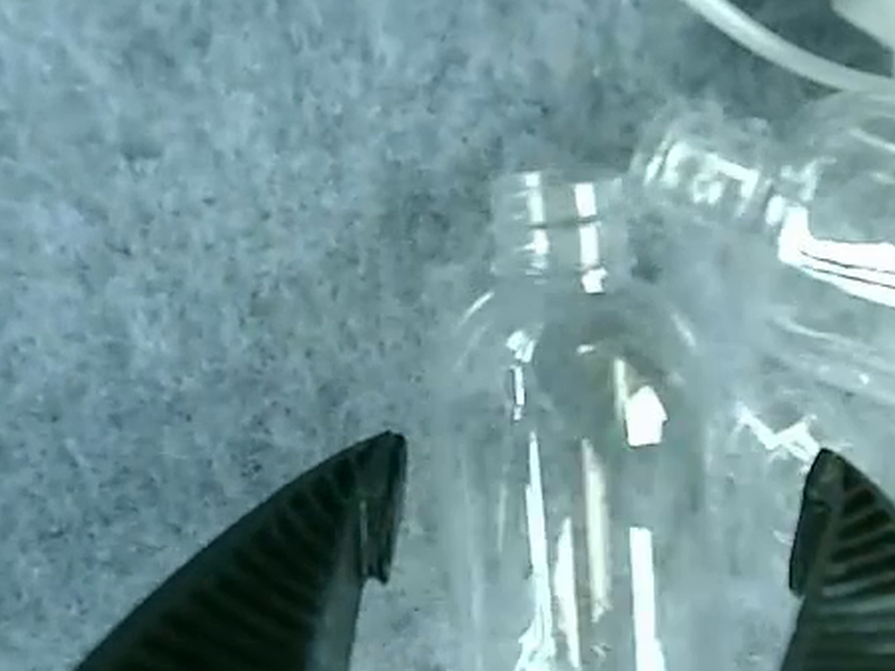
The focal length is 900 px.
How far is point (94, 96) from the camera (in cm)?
12.9
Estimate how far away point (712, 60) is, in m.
0.135
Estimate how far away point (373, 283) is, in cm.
13.9
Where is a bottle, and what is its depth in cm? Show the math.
Pixel: (571, 387)
Edges: (444, 475), (702, 469)
Span in pixels = √((702 - 444)² + (475 - 469)²) = 258 px
True span ≈ 4.3 cm
Distance = focal length · true span / span in pixels = 900 · 4.3 / 258 = 15.0 cm
